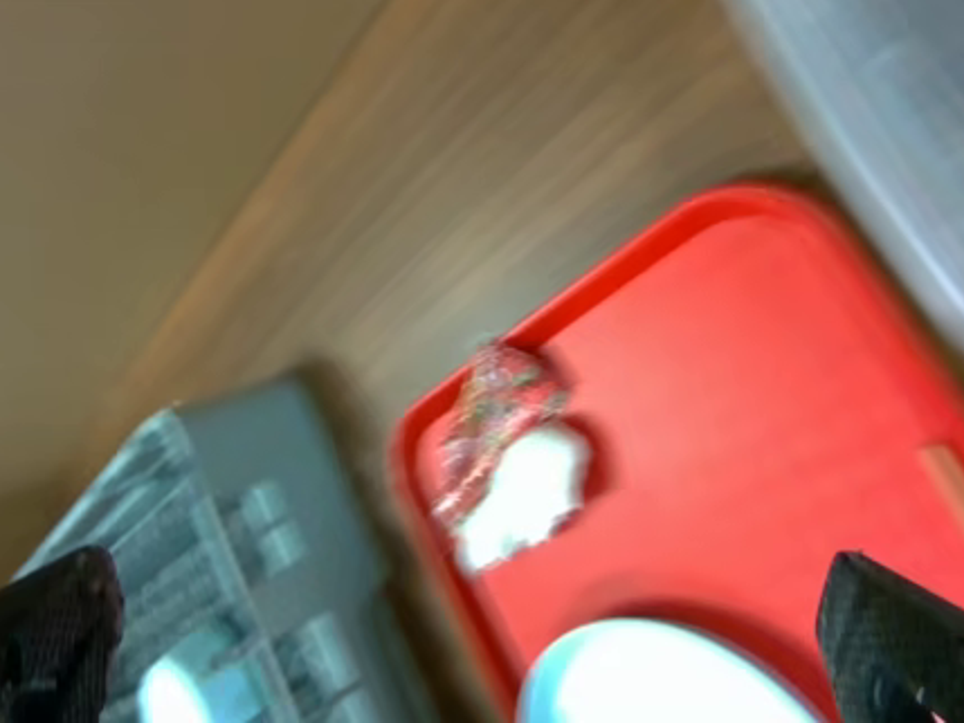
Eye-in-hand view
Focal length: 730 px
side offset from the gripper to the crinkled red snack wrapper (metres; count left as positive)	-0.022
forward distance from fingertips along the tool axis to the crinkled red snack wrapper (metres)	0.272
